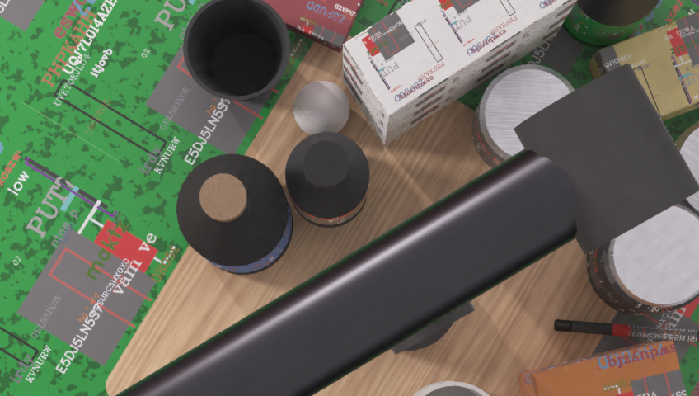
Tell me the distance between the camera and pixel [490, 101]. 1.71 meters
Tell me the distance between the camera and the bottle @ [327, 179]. 1.59 meters
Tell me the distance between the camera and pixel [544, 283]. 1.81 meters
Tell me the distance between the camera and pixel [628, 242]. 1.67 meters
